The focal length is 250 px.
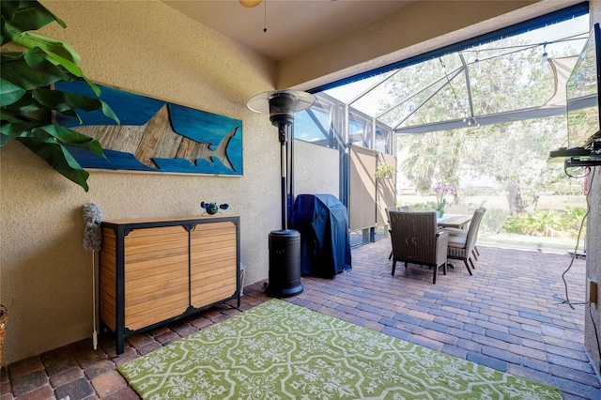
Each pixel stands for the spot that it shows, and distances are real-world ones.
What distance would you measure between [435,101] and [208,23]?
513cm

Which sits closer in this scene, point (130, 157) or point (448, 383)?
point (448, 383)

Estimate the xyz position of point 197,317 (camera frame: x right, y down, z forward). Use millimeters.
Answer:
(-980, 1123, 2373)

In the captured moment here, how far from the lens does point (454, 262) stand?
431 centimetres

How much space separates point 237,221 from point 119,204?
3.32 feet

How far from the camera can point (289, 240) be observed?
9.36ft

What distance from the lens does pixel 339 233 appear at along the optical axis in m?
3.70

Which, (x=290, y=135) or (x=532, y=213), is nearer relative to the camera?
(x=290, y=135)

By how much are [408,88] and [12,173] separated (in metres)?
5.89

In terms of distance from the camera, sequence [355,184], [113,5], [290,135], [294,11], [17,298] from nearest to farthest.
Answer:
[17,298] → [113,5] → [294,11] → [290,135] → [355,184]

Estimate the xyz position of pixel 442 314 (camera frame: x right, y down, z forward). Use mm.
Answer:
(1380, 1107, 2416)

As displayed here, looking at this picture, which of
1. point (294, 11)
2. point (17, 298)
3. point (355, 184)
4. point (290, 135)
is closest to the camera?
point (17, 298)

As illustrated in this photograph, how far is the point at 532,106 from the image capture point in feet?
16.4

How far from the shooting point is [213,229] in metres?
2.36

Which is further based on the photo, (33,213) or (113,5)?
(113,5)

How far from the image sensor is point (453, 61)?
453cm

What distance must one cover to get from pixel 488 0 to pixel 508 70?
5.31m

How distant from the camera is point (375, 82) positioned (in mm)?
4531

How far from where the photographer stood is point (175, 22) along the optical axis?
98.3 inches

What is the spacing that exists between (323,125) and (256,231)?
239 cm

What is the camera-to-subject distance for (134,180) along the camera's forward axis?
225 cm

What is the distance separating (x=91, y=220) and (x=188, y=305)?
3.38 feet

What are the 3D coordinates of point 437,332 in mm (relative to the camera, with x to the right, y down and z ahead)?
(1143, 1112, 2084)
